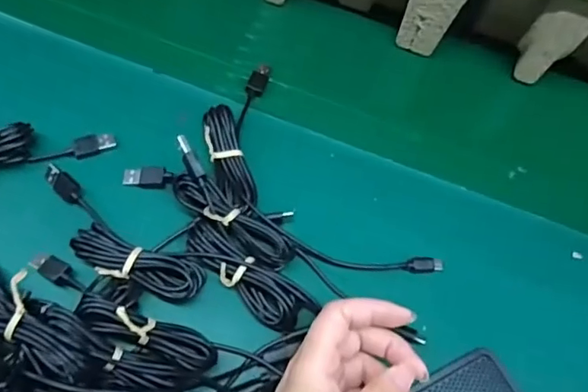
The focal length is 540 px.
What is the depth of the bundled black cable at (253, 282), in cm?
36.0
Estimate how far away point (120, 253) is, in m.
0.36
